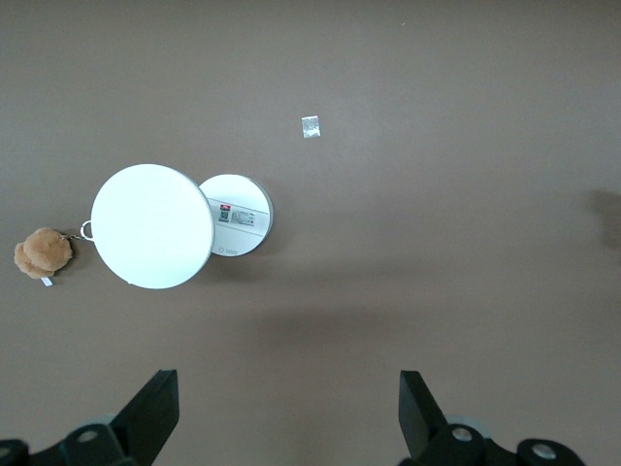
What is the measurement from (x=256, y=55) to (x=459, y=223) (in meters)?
0.385

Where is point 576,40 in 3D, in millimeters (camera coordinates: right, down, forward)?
(371, -277, 525)

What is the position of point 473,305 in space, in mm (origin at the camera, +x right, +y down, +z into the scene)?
(245, 105, 576)

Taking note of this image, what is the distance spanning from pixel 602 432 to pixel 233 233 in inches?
26.00

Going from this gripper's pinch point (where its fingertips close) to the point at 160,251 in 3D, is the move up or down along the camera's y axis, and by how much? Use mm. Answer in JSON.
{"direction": "up", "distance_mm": 49}

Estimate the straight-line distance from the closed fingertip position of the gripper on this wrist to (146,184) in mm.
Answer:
251

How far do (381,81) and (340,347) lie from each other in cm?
40.4

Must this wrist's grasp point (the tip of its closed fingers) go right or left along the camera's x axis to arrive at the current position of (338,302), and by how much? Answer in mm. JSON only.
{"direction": "right", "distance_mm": 48}

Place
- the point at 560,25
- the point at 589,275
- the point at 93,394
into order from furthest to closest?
the point at 93,394 → the point at 589,275 → the point at 560,25

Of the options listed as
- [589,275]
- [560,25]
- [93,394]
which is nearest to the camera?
[560,25]

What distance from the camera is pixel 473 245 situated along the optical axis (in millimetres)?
565

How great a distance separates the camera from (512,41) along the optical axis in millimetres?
527

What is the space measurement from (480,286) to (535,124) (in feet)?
0.820

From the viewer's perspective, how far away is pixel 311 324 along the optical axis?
585 mm

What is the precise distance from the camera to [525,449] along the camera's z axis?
0.097 metres

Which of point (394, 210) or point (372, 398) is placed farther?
point (372, 398)

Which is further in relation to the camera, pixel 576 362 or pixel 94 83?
pixel 576 362

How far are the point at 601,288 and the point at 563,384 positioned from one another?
0.162m

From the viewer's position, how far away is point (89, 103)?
1.805 feet

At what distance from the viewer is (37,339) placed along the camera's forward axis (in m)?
0.598

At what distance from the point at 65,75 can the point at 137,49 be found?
0.114 m

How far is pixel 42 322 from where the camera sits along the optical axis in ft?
1.950

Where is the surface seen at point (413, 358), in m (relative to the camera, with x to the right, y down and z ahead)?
(0.157, 0.191, 0.589)

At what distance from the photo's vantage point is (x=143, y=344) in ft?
1.954

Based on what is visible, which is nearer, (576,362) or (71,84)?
(71,84)

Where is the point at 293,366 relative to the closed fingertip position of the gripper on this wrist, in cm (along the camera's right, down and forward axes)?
(-2.1, 14.2, 43.0)

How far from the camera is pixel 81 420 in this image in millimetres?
614
